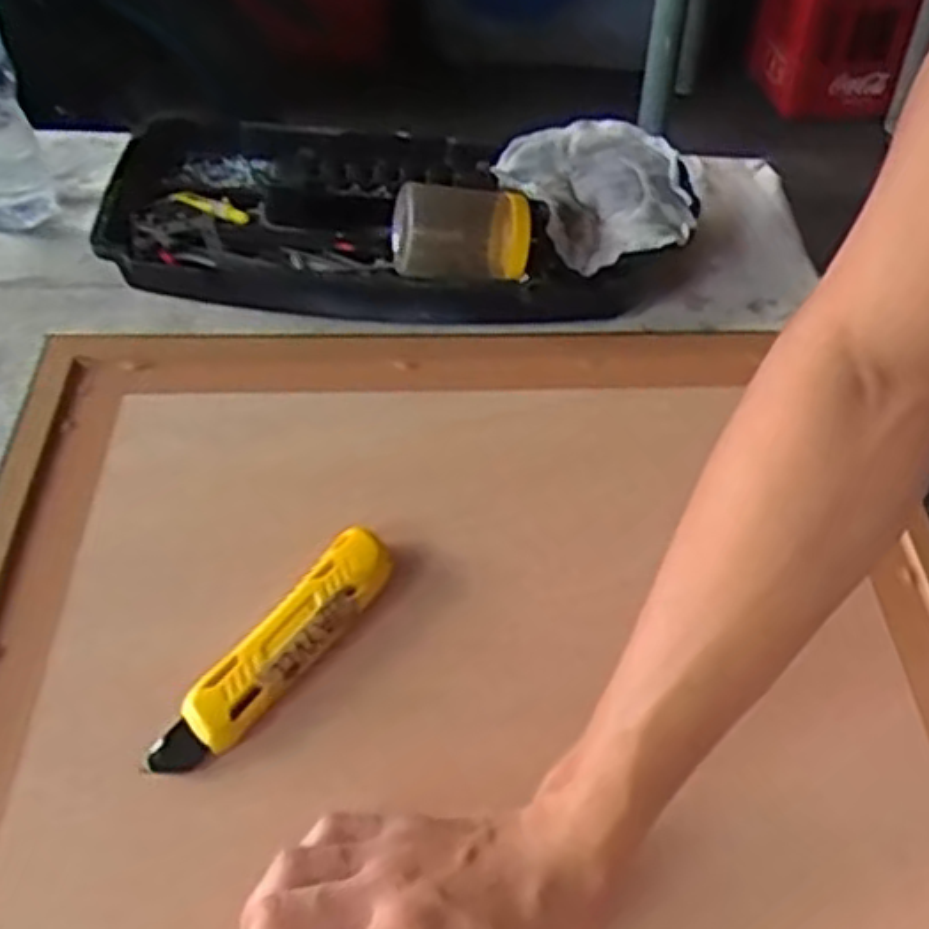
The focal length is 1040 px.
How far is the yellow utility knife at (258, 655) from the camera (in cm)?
48.8
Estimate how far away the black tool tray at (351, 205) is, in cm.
71.7
